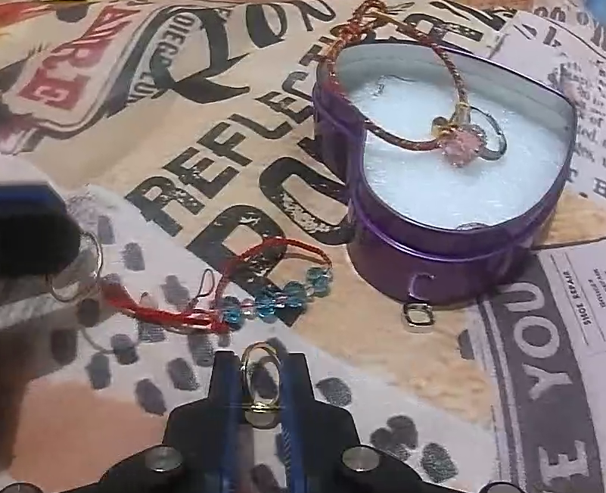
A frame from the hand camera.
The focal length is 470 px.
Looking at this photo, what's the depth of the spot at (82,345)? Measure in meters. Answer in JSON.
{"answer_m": 0.119}
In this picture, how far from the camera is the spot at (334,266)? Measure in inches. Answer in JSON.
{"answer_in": 5.9}
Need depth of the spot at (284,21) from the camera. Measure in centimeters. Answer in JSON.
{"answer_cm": 27.8}
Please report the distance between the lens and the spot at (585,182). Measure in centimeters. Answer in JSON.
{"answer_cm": 17.1}
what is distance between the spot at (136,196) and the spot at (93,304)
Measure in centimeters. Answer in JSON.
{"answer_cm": 4.2}
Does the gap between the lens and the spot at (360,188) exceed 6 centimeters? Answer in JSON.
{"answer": true}
